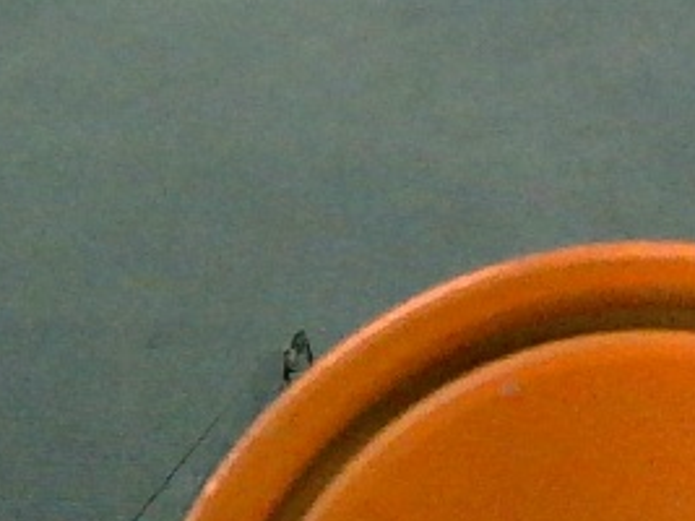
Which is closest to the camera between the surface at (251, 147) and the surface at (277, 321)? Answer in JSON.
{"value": "surface at (277, 321)"}
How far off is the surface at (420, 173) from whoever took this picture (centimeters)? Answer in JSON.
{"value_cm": 53.2}
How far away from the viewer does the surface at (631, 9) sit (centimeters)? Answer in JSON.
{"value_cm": 70.3}
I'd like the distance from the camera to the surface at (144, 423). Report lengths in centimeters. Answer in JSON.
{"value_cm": 40.0}
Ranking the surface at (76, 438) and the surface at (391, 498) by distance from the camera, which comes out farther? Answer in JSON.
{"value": "surface at (76, 438)"}
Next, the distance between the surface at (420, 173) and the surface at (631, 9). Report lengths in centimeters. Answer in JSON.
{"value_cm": 26.7}
